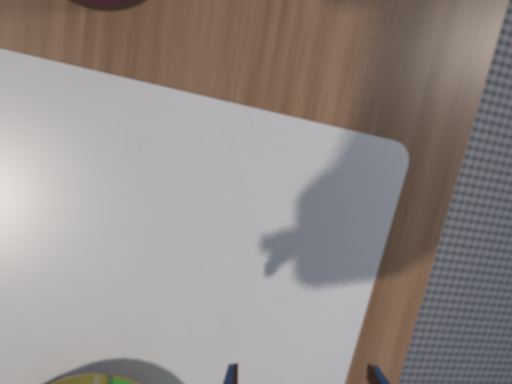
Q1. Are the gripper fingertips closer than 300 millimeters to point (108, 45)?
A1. yes

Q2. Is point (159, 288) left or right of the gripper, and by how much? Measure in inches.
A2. left: 2.6

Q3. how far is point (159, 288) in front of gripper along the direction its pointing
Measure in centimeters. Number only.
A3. 5.9

